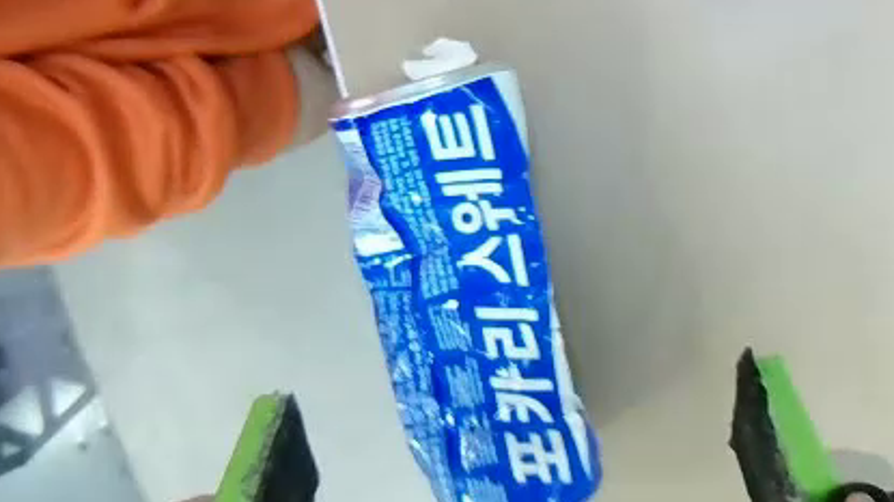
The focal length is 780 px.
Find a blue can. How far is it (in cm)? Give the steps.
Location: (466, 309)
Endpoints: (374, 312), (551, 273)
Size in the image = sqrt((551 - 374)^2 + (312 - 273)^2) = 181 px
True size ≈ 4.9 cm
Distance from the camera = focal length * true size / size in the image = 780 * 4.9 / 181 = 21.1 cm
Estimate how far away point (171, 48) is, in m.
0.327
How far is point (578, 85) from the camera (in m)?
0.224
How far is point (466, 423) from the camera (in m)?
0.202
